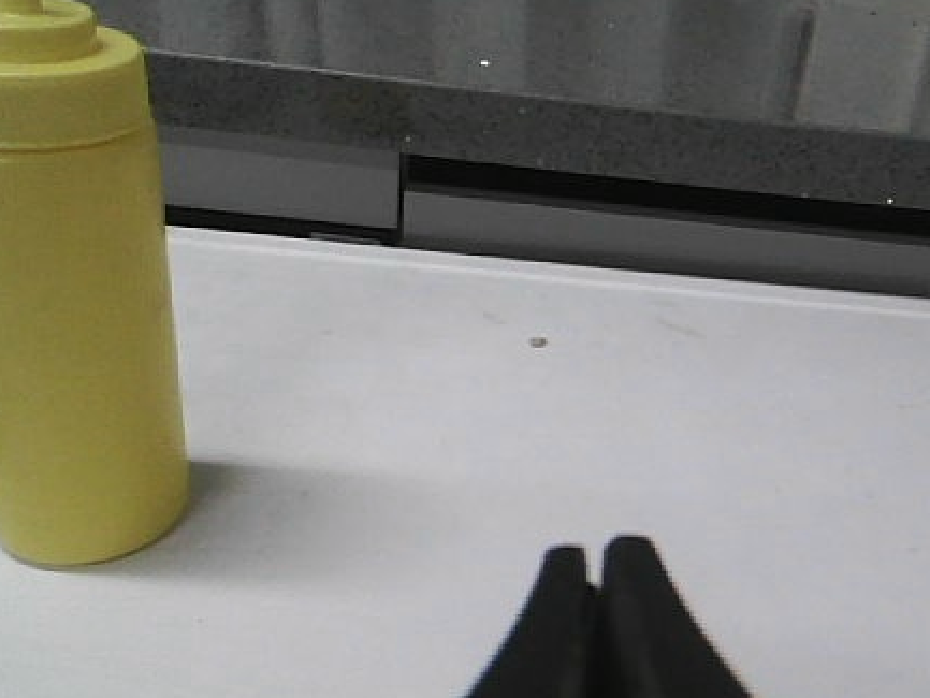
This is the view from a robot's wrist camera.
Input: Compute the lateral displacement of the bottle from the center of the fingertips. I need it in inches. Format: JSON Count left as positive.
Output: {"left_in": 6.0}
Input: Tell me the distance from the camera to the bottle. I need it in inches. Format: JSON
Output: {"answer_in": 11.4}
